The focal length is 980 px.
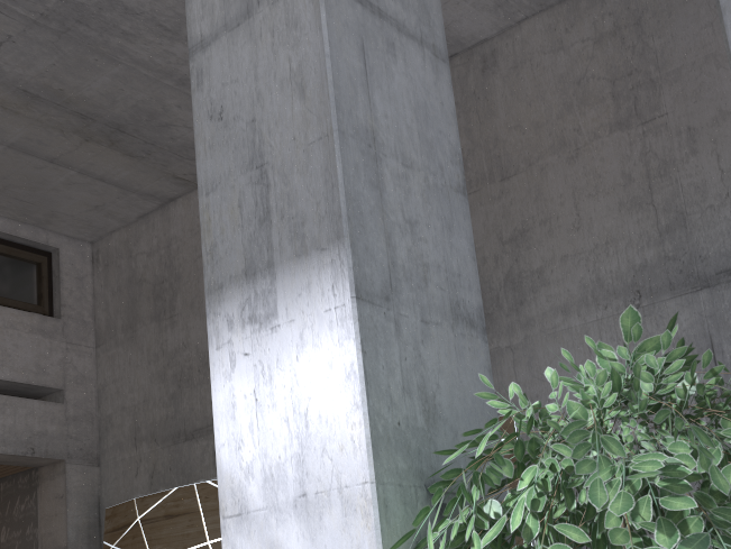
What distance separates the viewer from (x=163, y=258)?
7646 millimetres

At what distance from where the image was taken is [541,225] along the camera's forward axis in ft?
18.5

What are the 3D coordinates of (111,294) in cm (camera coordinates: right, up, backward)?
(-206, -17, -796)

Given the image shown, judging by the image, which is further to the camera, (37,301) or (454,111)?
(37,301)

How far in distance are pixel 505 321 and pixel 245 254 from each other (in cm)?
371

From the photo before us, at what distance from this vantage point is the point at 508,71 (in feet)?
19.8

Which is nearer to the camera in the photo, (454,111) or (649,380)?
(649,380)

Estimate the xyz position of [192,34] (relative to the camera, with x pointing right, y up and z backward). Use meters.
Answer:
(-0.40, 0.55, -2.37)

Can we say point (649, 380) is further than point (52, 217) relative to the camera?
No

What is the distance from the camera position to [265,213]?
209 centimetres

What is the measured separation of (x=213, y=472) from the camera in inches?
268

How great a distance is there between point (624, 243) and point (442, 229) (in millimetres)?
3285

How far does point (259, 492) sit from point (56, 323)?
6.21 metres

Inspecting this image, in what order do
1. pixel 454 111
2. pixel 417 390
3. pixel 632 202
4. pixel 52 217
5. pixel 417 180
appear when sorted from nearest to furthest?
pixel 417 390, pixel 417 180, pixel 454 111, pixel 632 202, pixel 52 217

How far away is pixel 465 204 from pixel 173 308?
537 centimetres

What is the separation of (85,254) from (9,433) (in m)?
1.77

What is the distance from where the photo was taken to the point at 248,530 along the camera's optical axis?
192 cm

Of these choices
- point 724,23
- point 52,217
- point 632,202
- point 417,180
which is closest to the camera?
point 724,23

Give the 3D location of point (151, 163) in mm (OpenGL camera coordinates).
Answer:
(-1530, 782, -7128)

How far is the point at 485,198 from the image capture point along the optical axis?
5922 mm

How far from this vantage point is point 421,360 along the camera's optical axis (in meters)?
2.01

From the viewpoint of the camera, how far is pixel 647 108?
5.42 m

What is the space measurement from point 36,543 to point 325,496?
629cm
